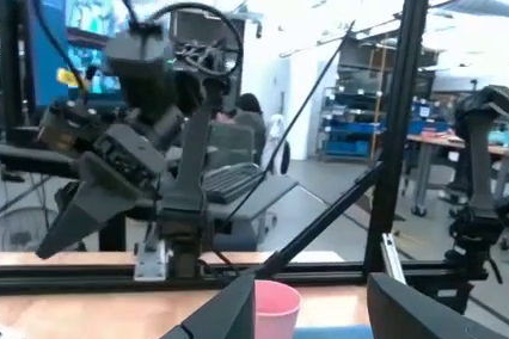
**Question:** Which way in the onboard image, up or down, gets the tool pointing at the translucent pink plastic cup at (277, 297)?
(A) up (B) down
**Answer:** (B)

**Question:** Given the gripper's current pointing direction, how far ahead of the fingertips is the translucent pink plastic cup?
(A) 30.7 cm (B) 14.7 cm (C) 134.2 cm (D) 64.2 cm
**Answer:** (A)

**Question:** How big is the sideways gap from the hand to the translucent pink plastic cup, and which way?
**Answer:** 0.4 cm left.

